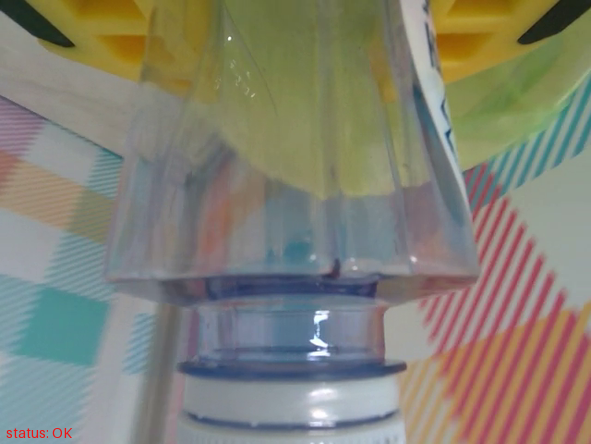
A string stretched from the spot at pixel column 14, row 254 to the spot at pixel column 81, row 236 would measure 0.085 meters.
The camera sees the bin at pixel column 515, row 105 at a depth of 0.252 meters.
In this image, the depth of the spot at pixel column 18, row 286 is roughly 0.434 meters.
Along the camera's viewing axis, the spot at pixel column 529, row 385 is 0.192 meters out.
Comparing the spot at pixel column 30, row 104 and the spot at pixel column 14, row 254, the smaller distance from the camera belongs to the spot at pixel column 14, row 254.
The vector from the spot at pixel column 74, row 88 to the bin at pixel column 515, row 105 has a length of 0.559 meters.
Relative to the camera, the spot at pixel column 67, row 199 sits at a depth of 0.531 meters.
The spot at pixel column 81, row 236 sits 0.519 meters from the camera.
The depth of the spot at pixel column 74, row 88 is 0.519 meters.
